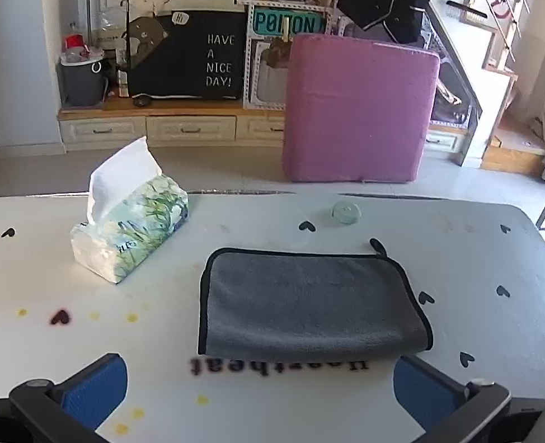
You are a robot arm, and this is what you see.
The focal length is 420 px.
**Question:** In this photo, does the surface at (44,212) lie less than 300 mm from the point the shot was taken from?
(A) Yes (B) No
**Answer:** (B)

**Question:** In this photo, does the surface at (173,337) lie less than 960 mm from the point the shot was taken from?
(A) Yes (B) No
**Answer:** (A)

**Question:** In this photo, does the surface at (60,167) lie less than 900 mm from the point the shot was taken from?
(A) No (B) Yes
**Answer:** (A)

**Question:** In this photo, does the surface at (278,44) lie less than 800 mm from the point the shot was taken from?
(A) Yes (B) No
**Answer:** (B)

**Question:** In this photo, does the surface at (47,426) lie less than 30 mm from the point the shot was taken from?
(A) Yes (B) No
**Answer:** (B)

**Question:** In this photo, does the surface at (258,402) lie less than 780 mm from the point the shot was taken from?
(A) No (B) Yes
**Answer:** (B)

